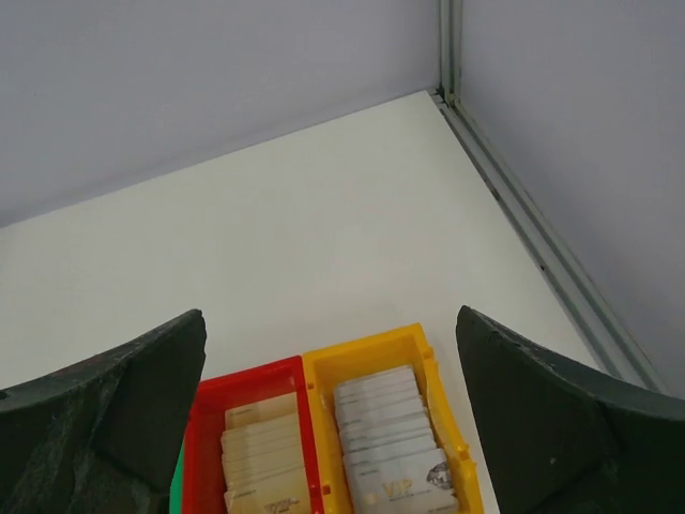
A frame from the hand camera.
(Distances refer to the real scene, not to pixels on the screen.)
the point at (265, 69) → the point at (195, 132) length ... 17 centimeters.
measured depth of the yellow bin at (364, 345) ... 40 centimeters.
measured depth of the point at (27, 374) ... 56 centimeters.
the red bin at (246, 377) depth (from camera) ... 42 centimeters.
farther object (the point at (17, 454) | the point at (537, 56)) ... The point at (537, 56).
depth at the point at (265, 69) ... 67 centimeters.
